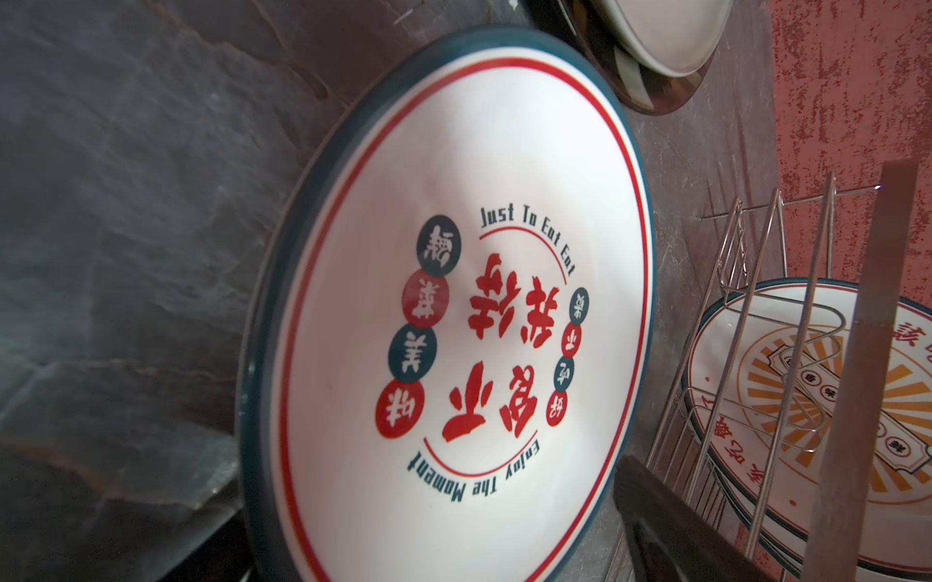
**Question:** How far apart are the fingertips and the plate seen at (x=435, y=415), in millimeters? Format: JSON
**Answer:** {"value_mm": 27}

